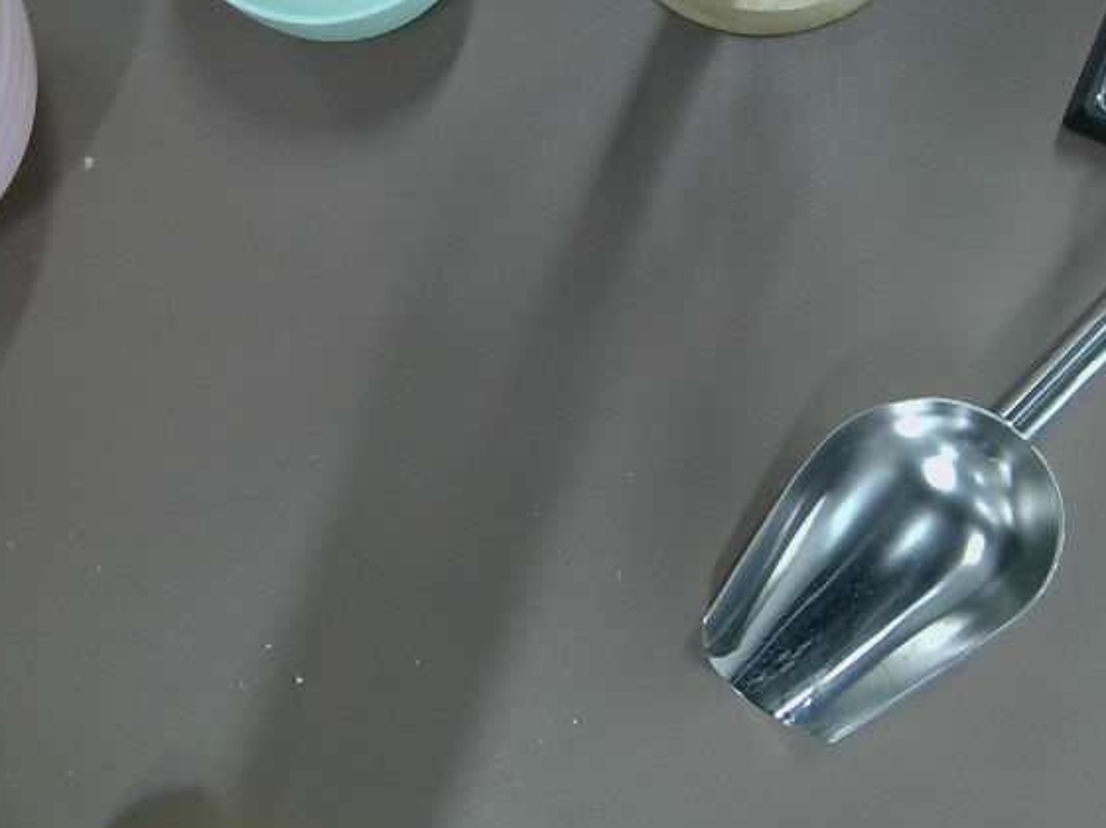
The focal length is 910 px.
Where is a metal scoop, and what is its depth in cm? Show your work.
Position in the image: (888, 566)
Edge pixels: (910, 401), (1040, 596)
Size in pixels = sqrt((1040 - 910)**2 + (596 - 401)**2) = 234 px
True size ~ 8.7 cm
Distance from the camera = focal length * true size / size in pixels = 910 * 8.7 / 234 = 33.8 cm
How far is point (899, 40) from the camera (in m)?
0.396
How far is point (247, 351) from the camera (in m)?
0.398
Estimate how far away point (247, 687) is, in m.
0.386
